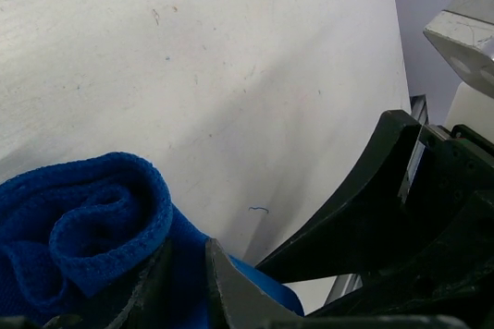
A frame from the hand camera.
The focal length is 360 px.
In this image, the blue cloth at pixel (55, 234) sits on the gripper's left.
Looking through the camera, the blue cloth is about 4 inches away.
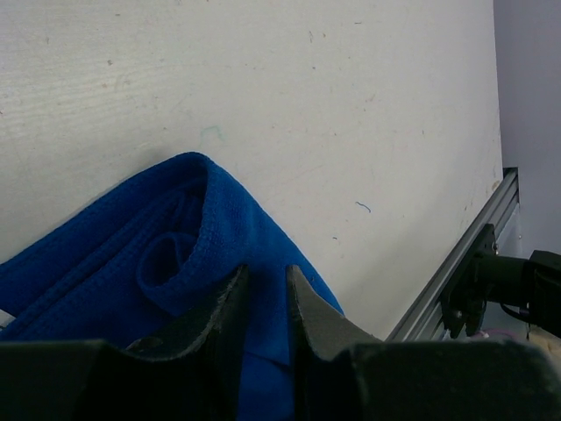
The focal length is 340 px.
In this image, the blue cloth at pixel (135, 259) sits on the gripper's left.
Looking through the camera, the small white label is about 5 inches away.
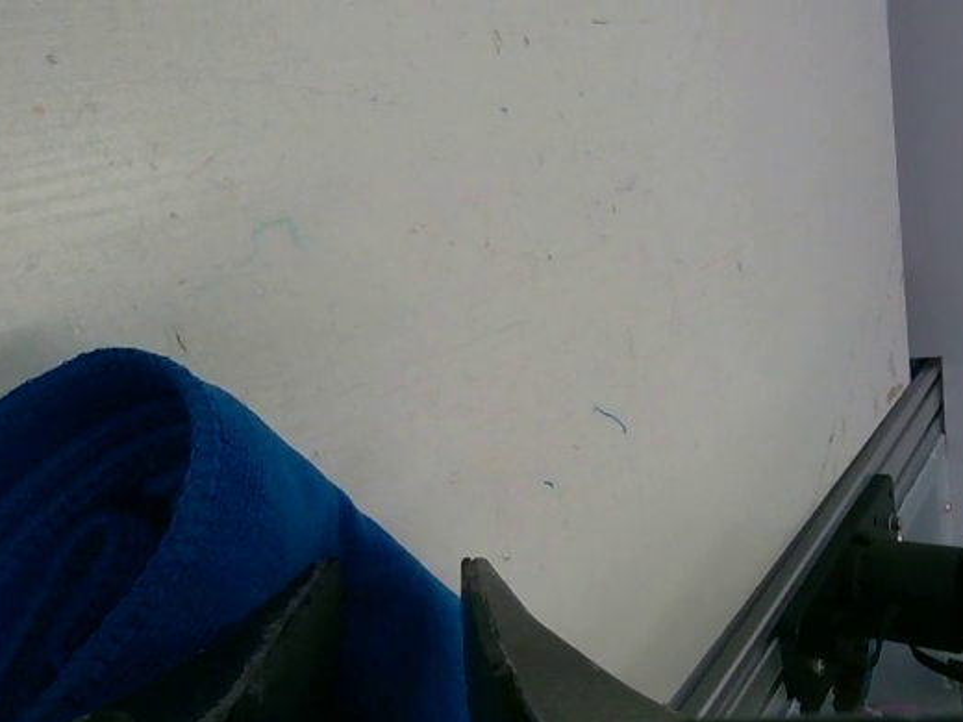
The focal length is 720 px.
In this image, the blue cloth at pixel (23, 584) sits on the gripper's left.
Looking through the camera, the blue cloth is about 5 inches away.
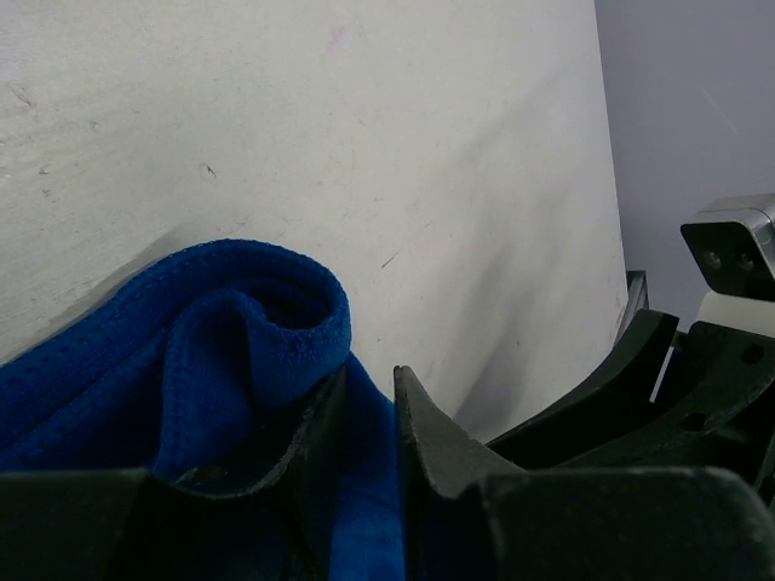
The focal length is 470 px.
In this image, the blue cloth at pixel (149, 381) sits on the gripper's left.
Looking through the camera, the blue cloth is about 4 inches away.
